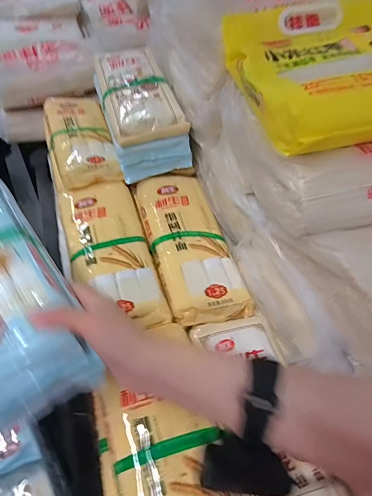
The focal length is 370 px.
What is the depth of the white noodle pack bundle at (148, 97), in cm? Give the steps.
Edge pixels: (131, 49), (151, 141)
Real span ≈ 15.7 cm
Span in pixels = √((151 - 131)² + (141 - 49)²) = 94 px
Distance from the camera = focal length × real span / span in pixels = 370 × 15.7 / 94 = 61.8 cm
